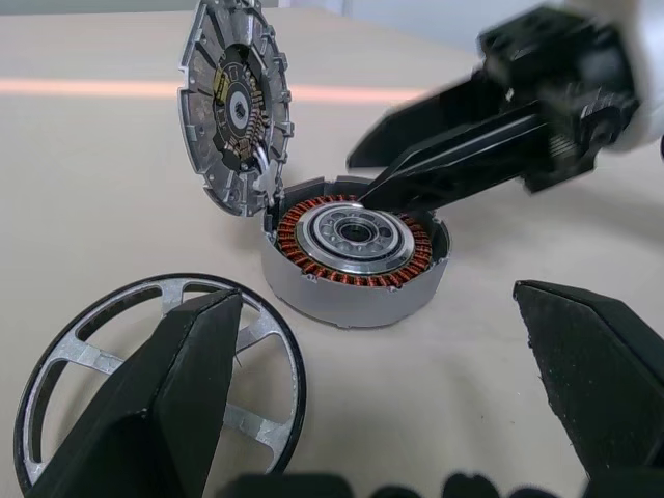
So how far is the spot at pixel column 384, row 340 from the spot at pixel column 268, row 464, in centimeters?

7.3

the depth at the spot at pixel column 268, row 464, in centimeters?

12.1

Estimate the true distance between the spot at pixel column 523, row 85 and the spot at pixel column 226, row 385. I need it in centimeters.

13.7

Depth estimate for the spot at pixel column 226, row 385, please. I need it in centimeters.

9.2

depth of the spot at pixel column 256, row 200
I need it in centimeters.

18.5

Is the spot at pixel column 20, row 434 located more distant from the camera compared to the spot at pixel column 490, row 414? Answer yes or no.

No

Which is the closer of the two, the spot at pixel column 384, row 340 or the spot at pixel column 523, row 85?

spot at pixel column 523, row 85

